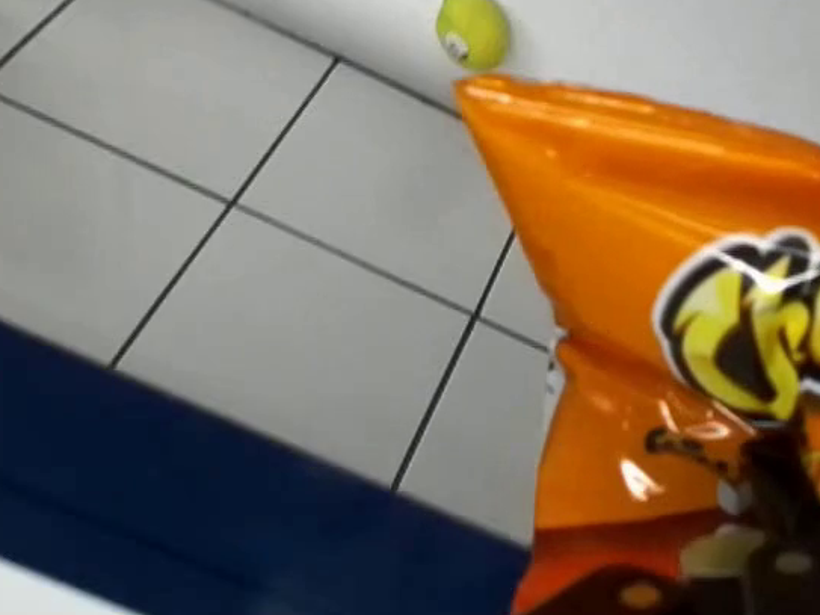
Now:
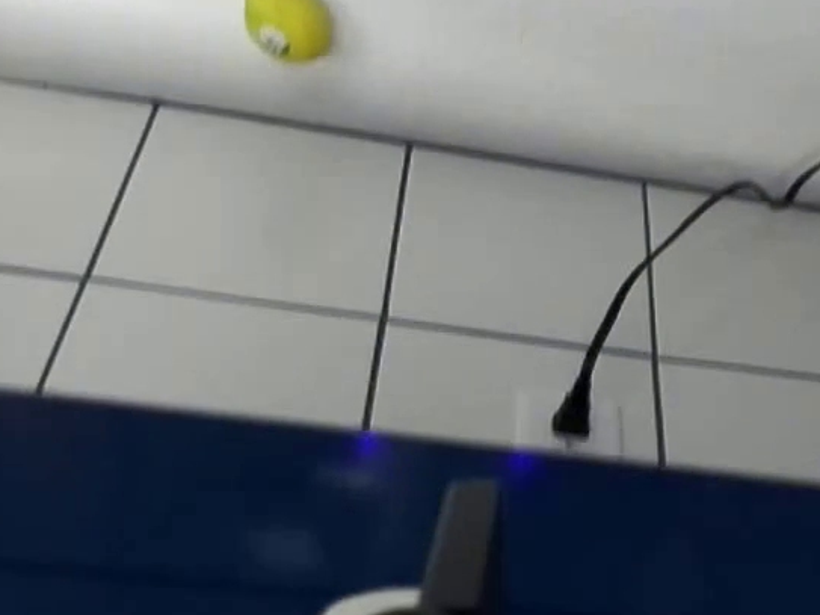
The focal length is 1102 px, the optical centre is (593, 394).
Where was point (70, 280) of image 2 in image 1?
[218, 200]
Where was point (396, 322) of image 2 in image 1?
[485, 322]
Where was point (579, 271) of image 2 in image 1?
hidden
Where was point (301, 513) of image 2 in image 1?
[356, 561]
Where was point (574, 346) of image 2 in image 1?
hidden
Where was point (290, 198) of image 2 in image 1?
[427, 182]
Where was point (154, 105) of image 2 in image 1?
[335, 59]
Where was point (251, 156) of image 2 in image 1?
[405, 132]
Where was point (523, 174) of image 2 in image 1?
hidden
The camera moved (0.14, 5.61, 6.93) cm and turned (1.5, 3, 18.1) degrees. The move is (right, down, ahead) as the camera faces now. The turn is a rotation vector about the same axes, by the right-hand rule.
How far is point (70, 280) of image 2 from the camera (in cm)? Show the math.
In image 1: (218, 200)
Lens distortion: small
With the camera's turn undone = (218, 200) rotated by (-1.5, -3, -18.1) degrees = (116, 363)
Parallax in y = 363 - 280 = 83 px
Pixels from centre = 363 - 394 = -31 px
Depth = (focal length * move down - pixels from centre * move ahead) / parallax = (1102 * 5.61 - (-31) * 6.93) / 83 = (6182.22 - (-214.83)) / 83 = 6397.05 / 83 = 77.1 cm
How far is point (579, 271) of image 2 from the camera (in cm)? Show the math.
In image 1: hidden, so can't triangulate
Estimated depth: about 86.9 cm
